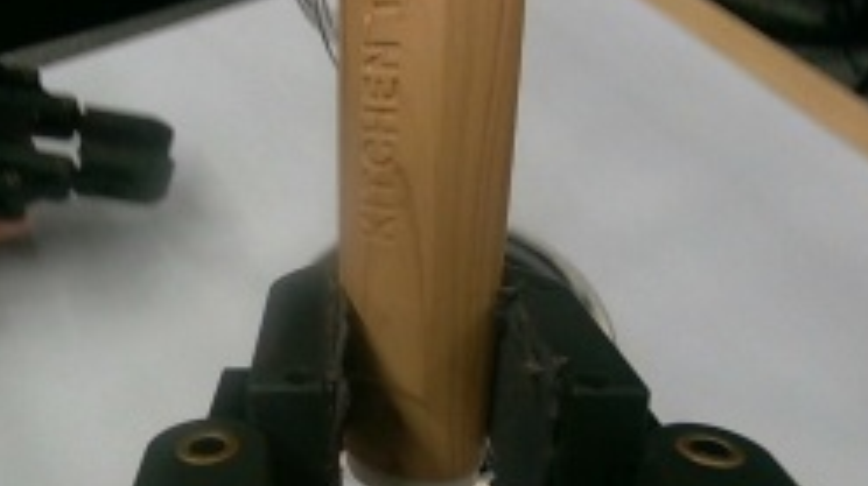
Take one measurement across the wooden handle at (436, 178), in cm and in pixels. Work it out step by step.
True size ~ 2.0 cm
Edge pixels: (342, 177), (510, 180)
Size in the image = sqrt((510 - 342)**2 + (180 - 177)**2) = 168 px
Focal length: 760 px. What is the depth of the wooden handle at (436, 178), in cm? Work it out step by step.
Depth = focal length * true size / size in the image = 760 * 2.0 / 168 = 9.0 cm
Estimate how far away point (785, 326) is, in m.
0.330
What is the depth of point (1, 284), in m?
0.367
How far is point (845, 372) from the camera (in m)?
0.316
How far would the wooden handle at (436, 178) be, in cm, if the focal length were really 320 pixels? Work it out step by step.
Depth = focal length * true size / size in the image = 320 * 2.0 / 168 = 3.8 cm
